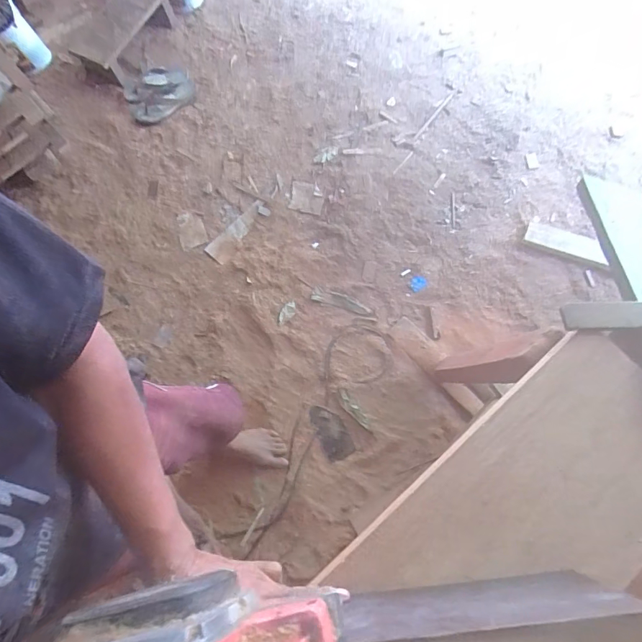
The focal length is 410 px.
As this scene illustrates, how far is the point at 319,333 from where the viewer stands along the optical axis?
1.31 m

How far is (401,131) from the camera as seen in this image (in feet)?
4.93

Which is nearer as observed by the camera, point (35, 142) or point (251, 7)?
point (35, 142)

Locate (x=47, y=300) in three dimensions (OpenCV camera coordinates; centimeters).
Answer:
(-19.4, -1.5, 29.5)

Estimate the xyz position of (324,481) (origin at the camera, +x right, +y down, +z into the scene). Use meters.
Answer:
(0.012, 0.466, 1.207)

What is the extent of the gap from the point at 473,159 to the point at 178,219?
1059mm

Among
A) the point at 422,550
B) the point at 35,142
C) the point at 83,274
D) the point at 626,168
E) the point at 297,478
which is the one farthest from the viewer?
the point at 626,168

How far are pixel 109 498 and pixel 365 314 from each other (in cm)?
103.1

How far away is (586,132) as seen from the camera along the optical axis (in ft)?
4.98

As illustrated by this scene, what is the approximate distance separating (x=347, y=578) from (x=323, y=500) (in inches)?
29.99

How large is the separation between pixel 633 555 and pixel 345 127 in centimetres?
144.4

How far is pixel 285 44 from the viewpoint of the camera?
153.7 centimetres

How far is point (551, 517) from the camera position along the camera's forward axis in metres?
0.47

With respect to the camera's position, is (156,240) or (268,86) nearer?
(156,240)

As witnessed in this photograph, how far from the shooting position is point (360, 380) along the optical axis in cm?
127.6

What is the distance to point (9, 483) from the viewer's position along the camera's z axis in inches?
11.16

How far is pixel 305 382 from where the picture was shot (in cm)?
127.3

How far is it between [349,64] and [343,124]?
0.807ft

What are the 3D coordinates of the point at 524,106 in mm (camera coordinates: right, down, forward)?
(764, -805, 1559)

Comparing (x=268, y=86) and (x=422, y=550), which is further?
(x=268, y=86)

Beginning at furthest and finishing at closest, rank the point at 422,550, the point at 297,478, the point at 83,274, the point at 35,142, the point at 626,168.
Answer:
the point at 626,168
the point at 35,142
the point at 297,478
the point at 422,550
the point at 83,274

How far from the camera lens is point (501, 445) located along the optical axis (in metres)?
0.49

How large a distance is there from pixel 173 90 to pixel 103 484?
57.91 inches
